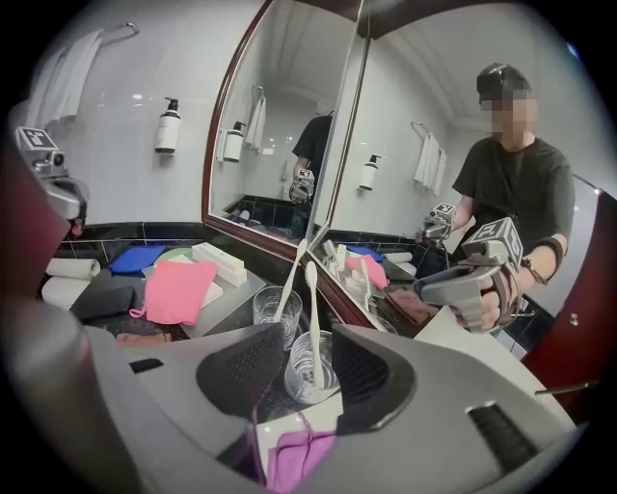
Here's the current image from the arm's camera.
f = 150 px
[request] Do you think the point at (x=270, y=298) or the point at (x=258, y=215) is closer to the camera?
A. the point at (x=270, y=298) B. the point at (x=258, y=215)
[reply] A. the point at (x=270, y=298)
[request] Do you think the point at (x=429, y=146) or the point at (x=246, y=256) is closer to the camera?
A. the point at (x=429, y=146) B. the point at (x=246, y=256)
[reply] B. the point at (x=246, y=256)
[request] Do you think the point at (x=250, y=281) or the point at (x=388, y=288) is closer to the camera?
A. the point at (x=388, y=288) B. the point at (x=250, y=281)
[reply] B. the point at (x=250, y=281)
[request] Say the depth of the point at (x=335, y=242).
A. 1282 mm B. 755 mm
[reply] B. 755 mm
